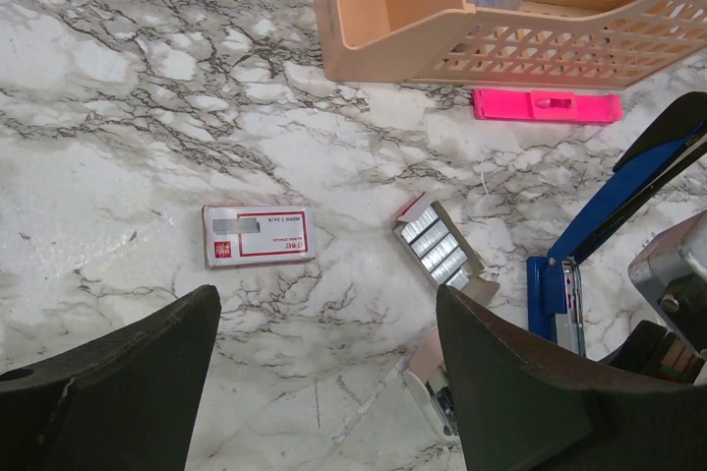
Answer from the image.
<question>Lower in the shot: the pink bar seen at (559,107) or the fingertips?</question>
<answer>The fingertips</answer>
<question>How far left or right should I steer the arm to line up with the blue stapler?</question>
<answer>Right: 0.207 m</answer>
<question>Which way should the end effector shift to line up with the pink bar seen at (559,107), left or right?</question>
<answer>Right</answer>
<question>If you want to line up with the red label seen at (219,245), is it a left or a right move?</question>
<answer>Left</answer>
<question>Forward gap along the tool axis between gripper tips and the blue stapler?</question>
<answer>0.125 m</answer>
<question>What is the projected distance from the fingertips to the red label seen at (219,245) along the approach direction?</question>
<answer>0.083 m</answer>
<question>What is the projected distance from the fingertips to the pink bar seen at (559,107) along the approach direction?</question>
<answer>0.251 m</answer>
